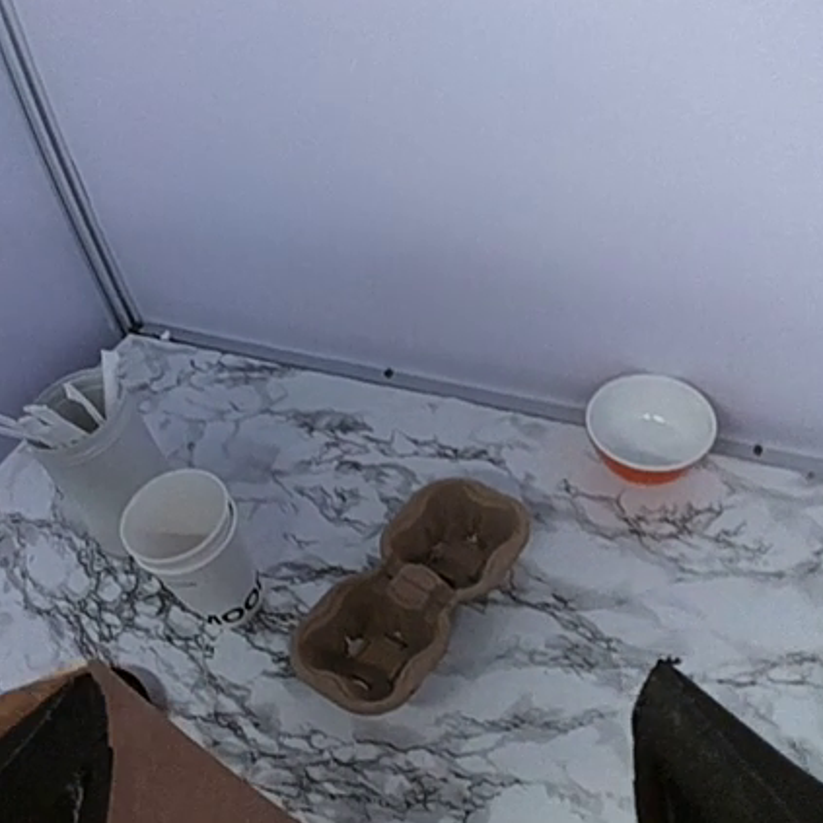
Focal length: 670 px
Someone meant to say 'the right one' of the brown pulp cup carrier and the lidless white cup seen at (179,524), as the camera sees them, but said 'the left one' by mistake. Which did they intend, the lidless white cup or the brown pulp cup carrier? The brown pulp cup carrier.
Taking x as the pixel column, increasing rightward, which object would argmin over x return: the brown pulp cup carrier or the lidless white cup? The lidless white cup.
